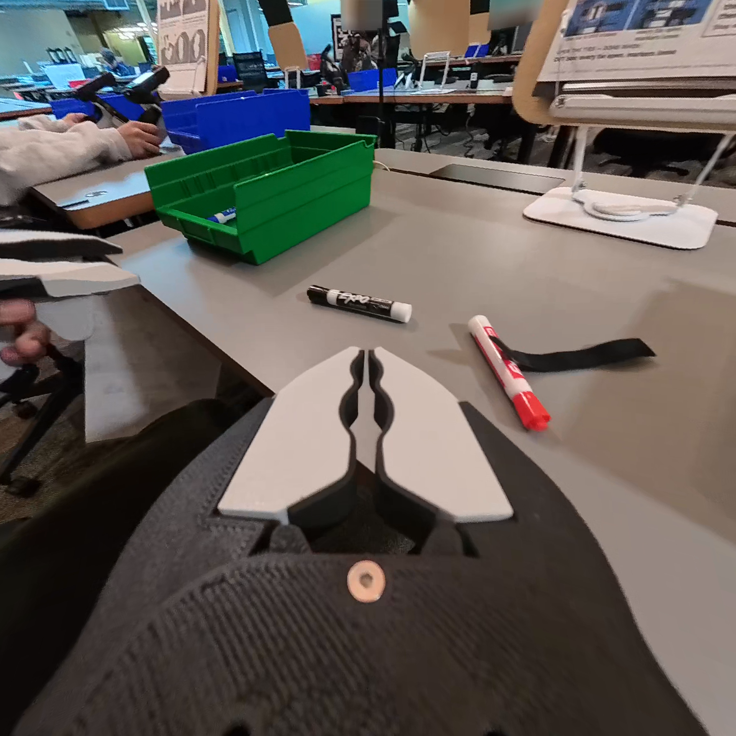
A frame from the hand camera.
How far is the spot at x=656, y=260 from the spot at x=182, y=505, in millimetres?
Looks like 519 millimetres.
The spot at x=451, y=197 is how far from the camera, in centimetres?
I'd say 56.9 centimetres.
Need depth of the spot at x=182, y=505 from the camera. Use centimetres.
Close to 6.5 centimetres.
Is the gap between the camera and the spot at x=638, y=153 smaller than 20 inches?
No
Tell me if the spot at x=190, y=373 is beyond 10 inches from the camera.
Yes
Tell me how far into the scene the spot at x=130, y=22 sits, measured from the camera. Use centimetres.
Its depth is about 446.6 centimetres.
